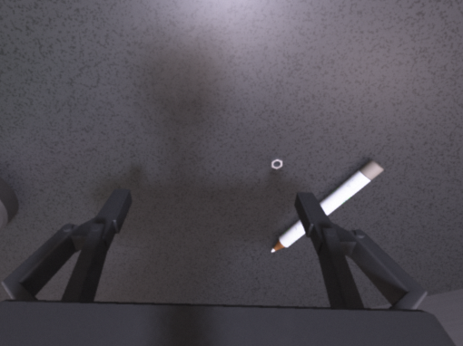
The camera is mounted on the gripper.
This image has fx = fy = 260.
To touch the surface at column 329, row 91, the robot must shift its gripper 3.6 inches to the right, 1.9 inches up and 2.9 inches forward.
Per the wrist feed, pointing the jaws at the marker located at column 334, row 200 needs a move down.
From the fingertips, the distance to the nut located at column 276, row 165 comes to 3.8 inches.
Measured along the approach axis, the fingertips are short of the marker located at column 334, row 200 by 2.5 inches.
